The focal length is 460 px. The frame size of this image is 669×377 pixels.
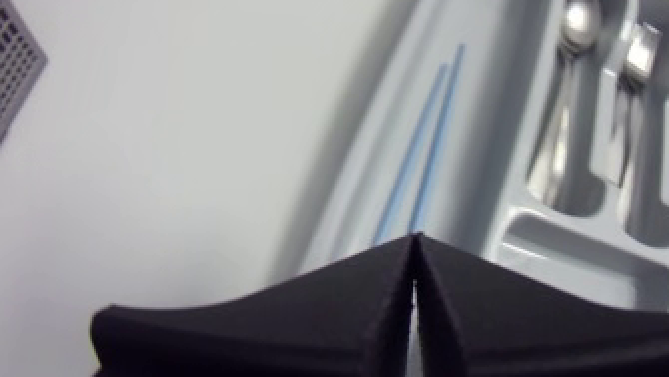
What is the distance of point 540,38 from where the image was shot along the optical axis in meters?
0.264

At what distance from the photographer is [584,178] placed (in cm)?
26.1

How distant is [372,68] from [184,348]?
277mm

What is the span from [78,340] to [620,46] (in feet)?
1.384

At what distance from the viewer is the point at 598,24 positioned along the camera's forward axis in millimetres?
307

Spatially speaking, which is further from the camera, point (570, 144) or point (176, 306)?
point (570, 144)

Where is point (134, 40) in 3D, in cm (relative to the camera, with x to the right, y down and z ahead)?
(-15.0, -10.1, 29.8)

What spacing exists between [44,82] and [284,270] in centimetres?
22.5

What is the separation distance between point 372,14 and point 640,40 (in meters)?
0.232

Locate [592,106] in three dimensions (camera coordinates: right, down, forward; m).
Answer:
(0.183, -0.056, 0.284)

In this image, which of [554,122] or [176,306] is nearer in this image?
[176,306]

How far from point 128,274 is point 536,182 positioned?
0.862 ft

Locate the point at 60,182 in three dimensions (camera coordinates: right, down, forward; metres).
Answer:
(-0.183, 0.003, 0.263)

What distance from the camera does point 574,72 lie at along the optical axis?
310 mm

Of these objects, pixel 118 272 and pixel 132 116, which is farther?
pixel 132 116

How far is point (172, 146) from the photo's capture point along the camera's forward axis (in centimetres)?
27.6

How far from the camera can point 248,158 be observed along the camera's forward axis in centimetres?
27.7

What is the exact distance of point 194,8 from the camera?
1.014ft

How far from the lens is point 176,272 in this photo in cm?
25.3

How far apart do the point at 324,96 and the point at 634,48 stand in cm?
26.3

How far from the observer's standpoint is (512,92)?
0.280 metres
